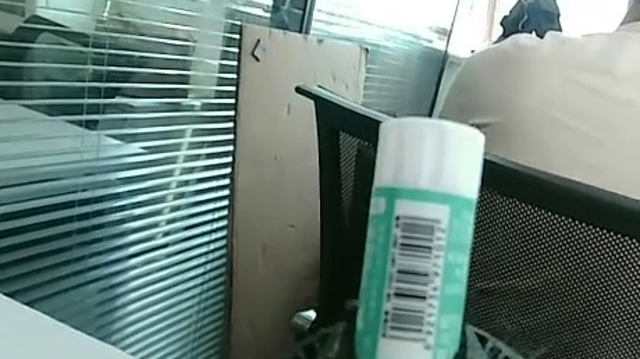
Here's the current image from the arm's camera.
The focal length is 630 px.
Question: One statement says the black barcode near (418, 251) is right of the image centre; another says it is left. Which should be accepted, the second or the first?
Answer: the first

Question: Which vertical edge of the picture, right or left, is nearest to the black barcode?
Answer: right

